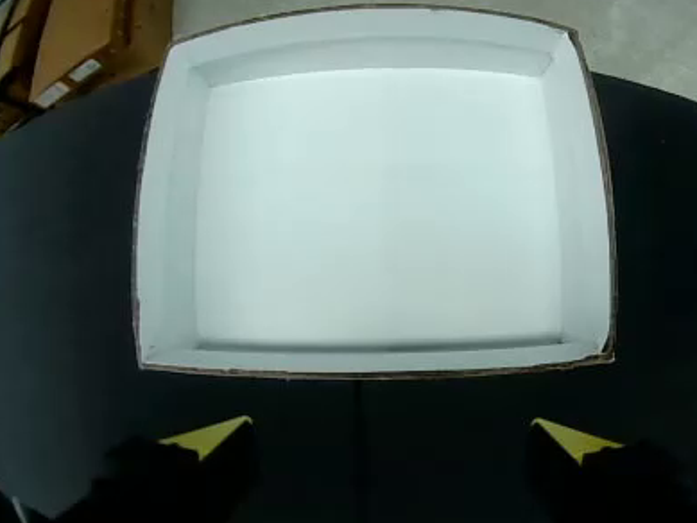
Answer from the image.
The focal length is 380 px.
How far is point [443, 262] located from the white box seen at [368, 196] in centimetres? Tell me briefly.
9.5cm or so.
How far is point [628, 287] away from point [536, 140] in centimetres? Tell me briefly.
Around 18.6cm.
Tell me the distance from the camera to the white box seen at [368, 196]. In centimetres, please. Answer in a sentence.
Its depth is about 35.9cm.
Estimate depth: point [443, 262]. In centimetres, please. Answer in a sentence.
I'd say 34.6cm.
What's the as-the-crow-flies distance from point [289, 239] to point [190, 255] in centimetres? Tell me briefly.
10.7cm
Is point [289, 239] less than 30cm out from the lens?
No
